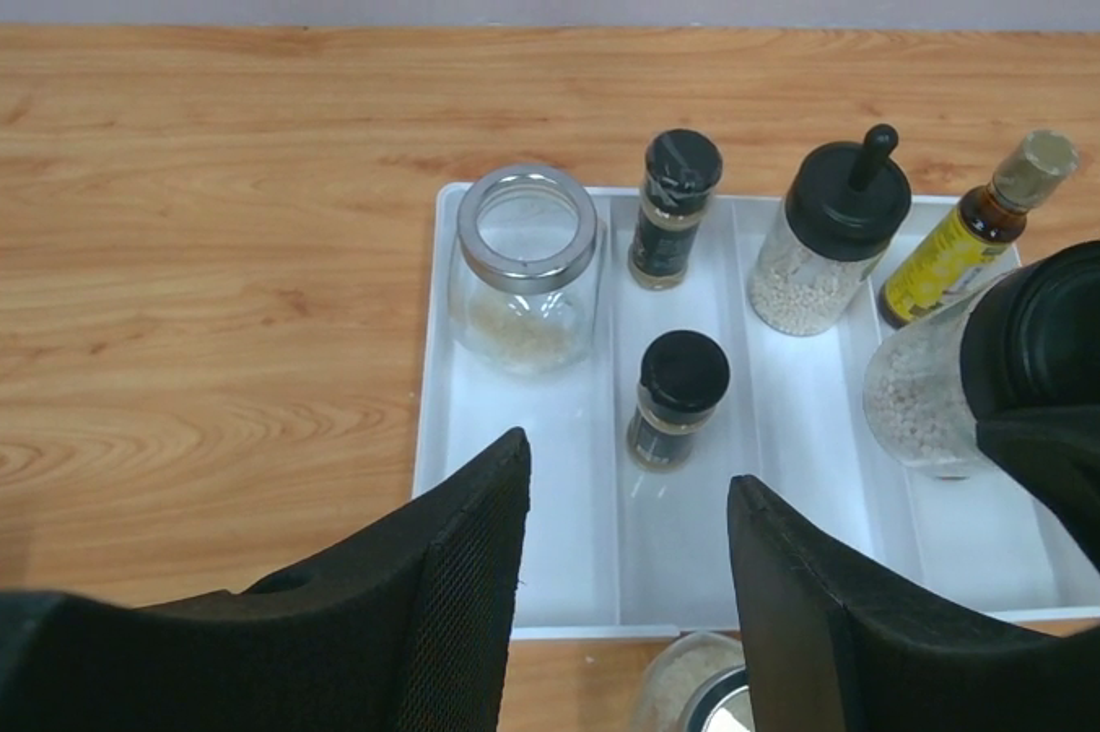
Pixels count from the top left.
To fit around the round black-capped bottle at x=680, y=153, the fingers should spread 3.6 cm.
The segment joining the round black-capped bottle at x=680, y=153 and the white divided tray at x=624, y=560 has a length of 22.1 cm.
From where the picture was taken, the round black-capped bottle at x=680, y=153 is about 36.7 cm away.
The white divided tray has a depth from the camera of 38.9 cm.
